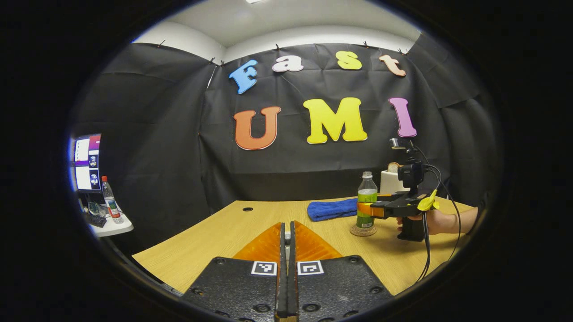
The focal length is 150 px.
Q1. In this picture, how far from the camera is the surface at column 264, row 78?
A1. ~83.9 centimeters.

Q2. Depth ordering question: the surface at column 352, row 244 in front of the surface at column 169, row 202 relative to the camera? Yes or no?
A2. Yes.

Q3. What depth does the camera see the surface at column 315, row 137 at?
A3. ~74.5 centimeters.

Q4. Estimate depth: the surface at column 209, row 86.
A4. ~89.9 centimeters.

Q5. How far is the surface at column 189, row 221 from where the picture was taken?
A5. ~69.5 centimeters.

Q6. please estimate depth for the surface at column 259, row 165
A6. ~80.5 centimeters.

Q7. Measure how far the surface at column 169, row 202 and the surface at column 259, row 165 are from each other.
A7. ~62.3 centimeters.

